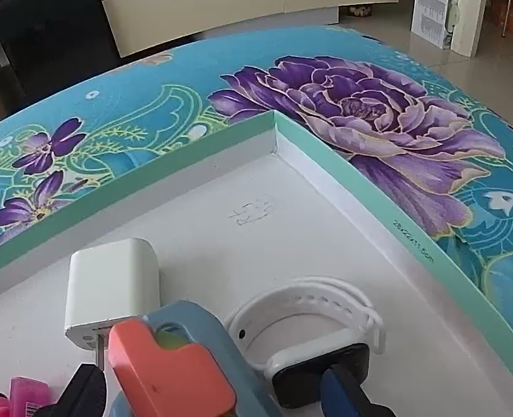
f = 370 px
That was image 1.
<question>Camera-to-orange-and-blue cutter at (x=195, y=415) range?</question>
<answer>3.7 inches</answer>
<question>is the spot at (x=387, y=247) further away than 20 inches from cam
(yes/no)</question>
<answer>no</answer>
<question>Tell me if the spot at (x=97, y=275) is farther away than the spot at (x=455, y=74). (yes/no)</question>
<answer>no</answer>
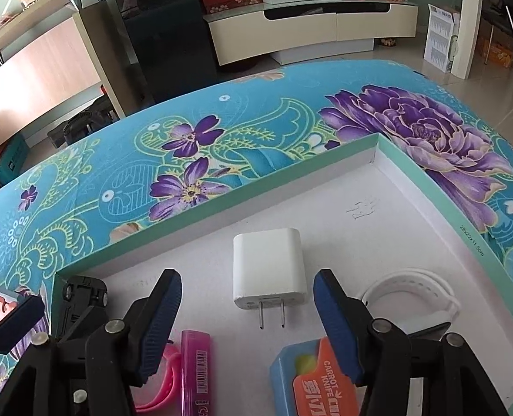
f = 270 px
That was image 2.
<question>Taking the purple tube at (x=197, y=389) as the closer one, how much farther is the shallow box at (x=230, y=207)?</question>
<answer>2.8 inches</answer>
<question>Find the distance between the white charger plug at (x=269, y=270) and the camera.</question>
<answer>5.8 inches</answer>
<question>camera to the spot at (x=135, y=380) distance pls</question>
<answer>2.3 inches</answer>
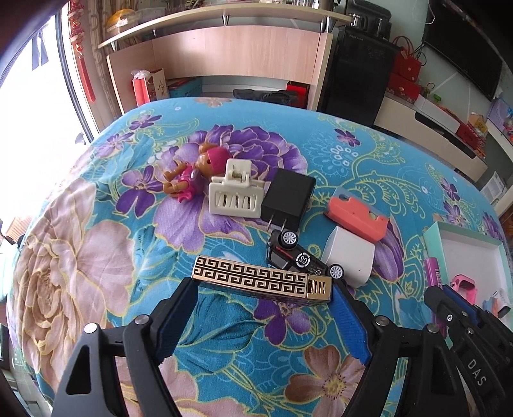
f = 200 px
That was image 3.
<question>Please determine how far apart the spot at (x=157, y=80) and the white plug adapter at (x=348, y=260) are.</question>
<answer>54.4 inches</answer>
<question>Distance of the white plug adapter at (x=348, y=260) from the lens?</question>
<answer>5.8 inches</answer>
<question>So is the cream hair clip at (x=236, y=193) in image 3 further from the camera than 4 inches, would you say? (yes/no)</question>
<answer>yes</answer>
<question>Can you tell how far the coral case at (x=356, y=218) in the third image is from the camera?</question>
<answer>7.1 inches</answer>
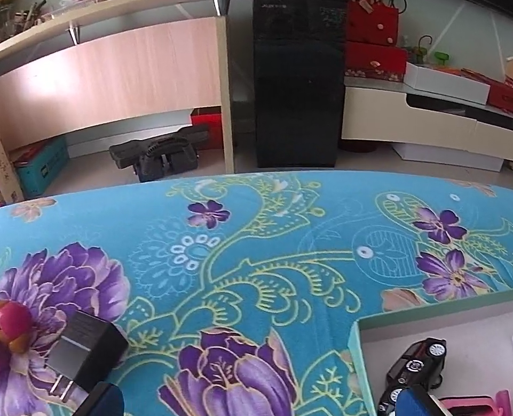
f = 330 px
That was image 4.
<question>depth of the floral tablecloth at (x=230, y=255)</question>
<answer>11.3 inches</answer>
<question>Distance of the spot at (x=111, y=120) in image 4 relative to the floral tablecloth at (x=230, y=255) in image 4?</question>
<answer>51.0 inches</answer>
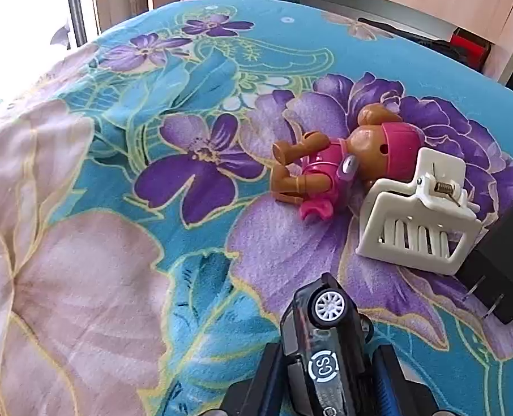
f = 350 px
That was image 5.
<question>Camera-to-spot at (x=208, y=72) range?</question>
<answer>9.6 inches</answer>
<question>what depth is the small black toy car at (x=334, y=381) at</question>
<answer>3.5 inches</answer>
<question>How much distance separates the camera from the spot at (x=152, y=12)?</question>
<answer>13.6 inches</answer>
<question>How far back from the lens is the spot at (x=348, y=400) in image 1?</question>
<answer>3.4 inches</answer>
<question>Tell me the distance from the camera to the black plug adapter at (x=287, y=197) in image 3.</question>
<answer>6.9 inches</answer>
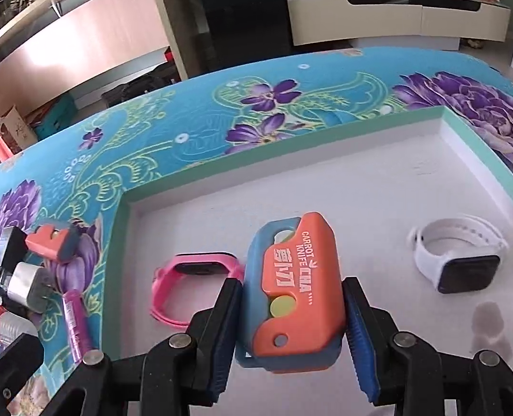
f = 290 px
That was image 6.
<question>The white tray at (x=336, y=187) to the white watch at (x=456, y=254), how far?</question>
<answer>4.2 inches</answer>
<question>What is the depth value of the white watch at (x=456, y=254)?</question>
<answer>5.0 inches</answer>
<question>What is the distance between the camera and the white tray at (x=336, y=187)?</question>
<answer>8.4 inches</answer>
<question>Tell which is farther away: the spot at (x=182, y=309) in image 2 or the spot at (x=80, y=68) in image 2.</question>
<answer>the spot at (x=80, y=68) in image 2</answer>
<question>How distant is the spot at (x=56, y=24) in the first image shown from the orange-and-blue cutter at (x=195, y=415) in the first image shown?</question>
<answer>47.6 inches</answer>
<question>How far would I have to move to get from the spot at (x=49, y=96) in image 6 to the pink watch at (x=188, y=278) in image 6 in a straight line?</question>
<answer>67.1 inches</answer>
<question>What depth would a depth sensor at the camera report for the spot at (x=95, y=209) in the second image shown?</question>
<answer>9.2 inches</answer>
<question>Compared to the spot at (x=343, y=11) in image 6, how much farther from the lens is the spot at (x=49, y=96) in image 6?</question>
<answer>9.9 inches</answer>
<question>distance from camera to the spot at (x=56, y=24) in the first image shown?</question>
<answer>36.7 inches</answer>
